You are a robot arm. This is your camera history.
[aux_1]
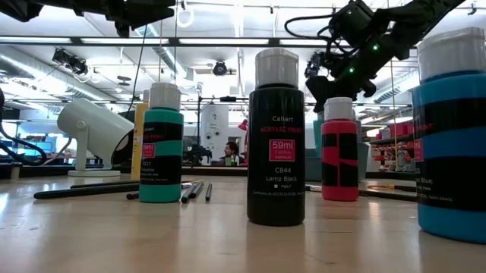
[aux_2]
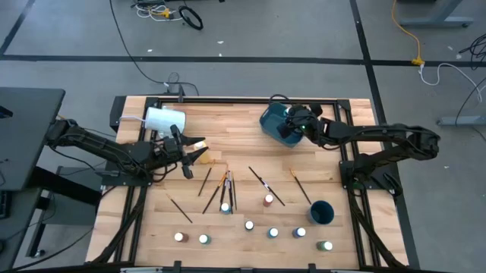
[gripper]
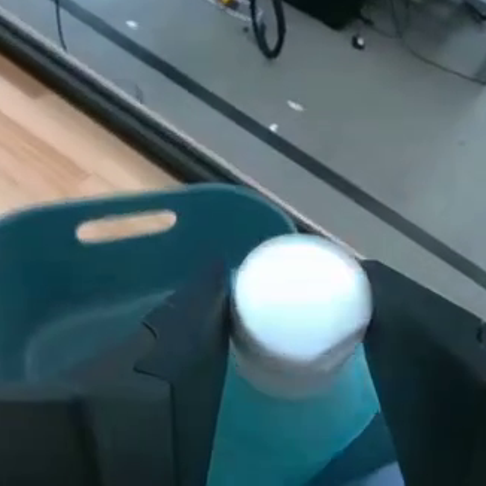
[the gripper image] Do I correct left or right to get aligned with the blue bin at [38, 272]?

left

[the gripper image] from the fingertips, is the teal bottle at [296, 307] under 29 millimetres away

Yes.

